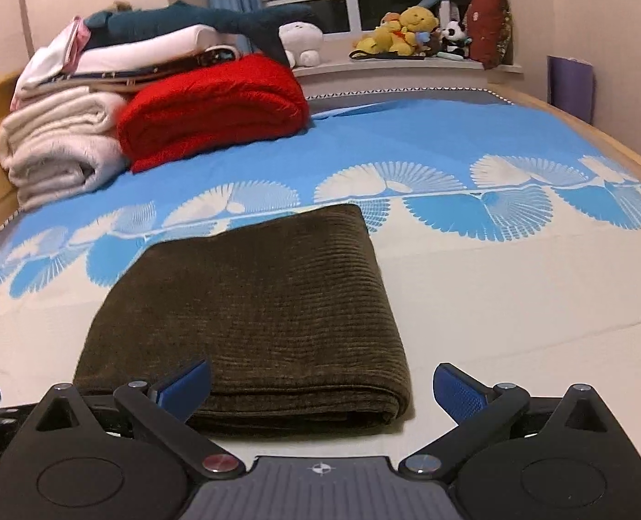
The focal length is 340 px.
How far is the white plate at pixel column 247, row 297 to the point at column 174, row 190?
I don't see any white plate in this image.
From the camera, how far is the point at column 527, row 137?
Roughly 30.7 in.
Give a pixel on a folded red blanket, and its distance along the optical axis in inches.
column 216, row 104, 34.9 in
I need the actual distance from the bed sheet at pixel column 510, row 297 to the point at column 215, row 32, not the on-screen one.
It's about 45.4 in.
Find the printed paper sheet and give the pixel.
I can't tell, because I don't see any printed paper sheet.
